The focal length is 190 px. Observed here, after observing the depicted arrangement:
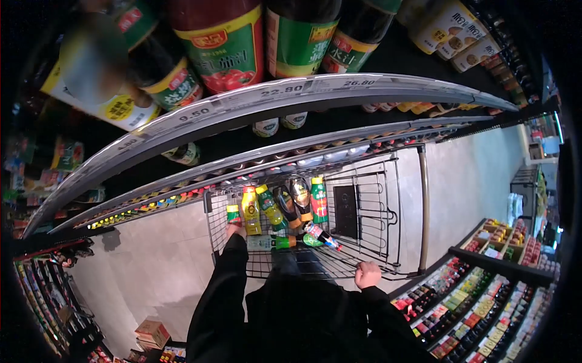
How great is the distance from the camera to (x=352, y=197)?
71.3 centimetres

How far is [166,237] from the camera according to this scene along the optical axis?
123.5 centimetres

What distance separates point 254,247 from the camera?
32.22 inches

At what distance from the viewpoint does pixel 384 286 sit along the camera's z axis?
4.317 feet

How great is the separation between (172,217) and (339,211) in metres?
1.171

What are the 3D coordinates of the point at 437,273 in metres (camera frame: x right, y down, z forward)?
(1.537, 0.900, 1.287)

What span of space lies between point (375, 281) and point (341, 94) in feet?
1.945

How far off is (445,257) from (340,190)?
2.408 meters

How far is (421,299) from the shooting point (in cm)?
113.4

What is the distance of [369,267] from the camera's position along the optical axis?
544 mm

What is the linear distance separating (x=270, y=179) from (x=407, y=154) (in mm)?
1190

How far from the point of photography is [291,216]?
0.865 meters

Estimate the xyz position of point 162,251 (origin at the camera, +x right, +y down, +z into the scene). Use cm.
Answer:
(-108.5, 55.9, 126.8)

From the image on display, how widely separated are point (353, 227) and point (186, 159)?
0.647 meters

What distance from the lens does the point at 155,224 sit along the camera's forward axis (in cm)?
119.8

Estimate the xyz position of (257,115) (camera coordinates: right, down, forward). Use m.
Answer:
(-0.036, -0.083, 0.204)

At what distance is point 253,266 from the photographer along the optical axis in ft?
4.494
